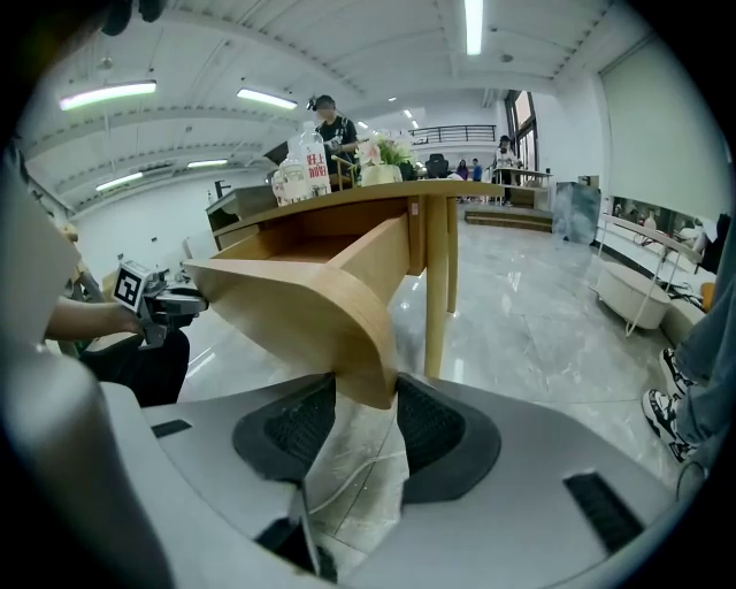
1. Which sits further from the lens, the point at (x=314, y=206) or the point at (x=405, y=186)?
The point at (x=314, y=206).
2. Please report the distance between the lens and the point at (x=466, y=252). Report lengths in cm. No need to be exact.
130 centimeters.
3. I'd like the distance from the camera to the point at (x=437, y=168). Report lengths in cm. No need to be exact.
322 centimeters.
